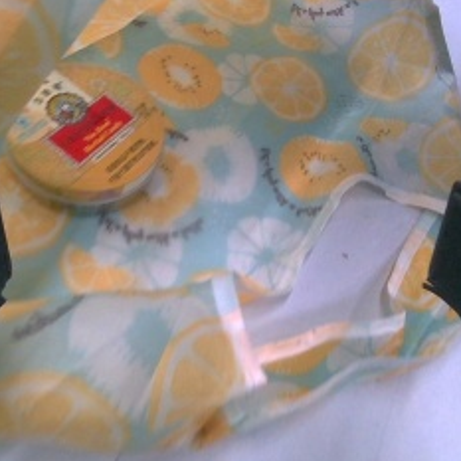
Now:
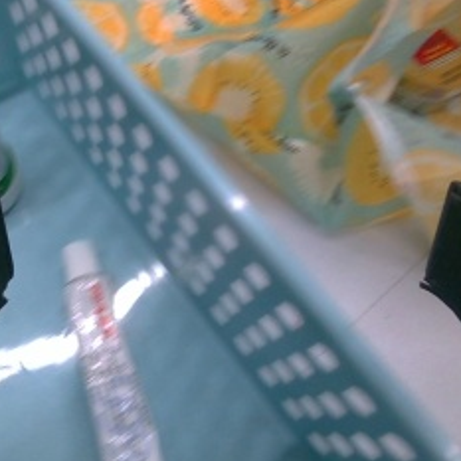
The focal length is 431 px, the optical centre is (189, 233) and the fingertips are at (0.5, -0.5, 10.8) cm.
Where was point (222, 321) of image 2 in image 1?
out of view
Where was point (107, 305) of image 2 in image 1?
out of view
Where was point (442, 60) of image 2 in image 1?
[109, 144]
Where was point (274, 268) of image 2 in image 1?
out of view
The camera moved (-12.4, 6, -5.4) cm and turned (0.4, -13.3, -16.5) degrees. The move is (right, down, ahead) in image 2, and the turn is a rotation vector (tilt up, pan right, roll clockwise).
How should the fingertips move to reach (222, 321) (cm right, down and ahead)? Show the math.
In image 1: out of view, so can't triangulate
Estimated depth ≈ 17.3 cm
Right of the camera = (x − centre x) × depth ÷ focal length = (222 − 189) × 17.3 ÷ 431 = 1.3 cm
Down from the camera = (y − centre y) × depth ÷ focal length = (321 − 233) × 17.3 ÷ 431 = 3.5 cm
From the fingertips = (right, down, depth) − fingertips = (1.3, 3.5, 17.3) − (0.5, -0.5, 10.8) = (0.8, 4.0, 6.5) cm
Between the fingers? no
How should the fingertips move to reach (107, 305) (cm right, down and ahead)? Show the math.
In image 1: out of view, so can't triangulate
Estimated depth ≈ 16.8 cm
Right of the camera = (x − centre x) × depth ÷ focal length = (107 − 189) × 16.8 ÷ 431 = -3.2 cm
Down from the camera = (y − centre y) × depth ÷ focal length = (305 − 233) × 16.8 ÷ 431 = 2.8 cm
From the fingertips = (right, down, depth) − fingertips = (-3.2, 2.8, 16.8) − (0.5, -0.5, 10.8) = (-3.7, 3.3, 6.0) cm
Between the fingers? no
